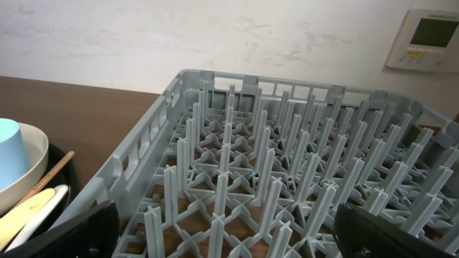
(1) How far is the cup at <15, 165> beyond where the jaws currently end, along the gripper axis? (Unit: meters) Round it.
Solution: It's 0.15 m.
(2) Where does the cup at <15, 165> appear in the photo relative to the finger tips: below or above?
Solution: In the photo, the cup at <15, 165> is above the finger tips.
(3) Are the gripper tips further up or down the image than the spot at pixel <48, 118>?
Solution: In the image, the gripper tips appear further down.
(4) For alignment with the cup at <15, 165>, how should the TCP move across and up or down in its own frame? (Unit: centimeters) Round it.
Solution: Move the gripper 25 cm left and 8 cm down.
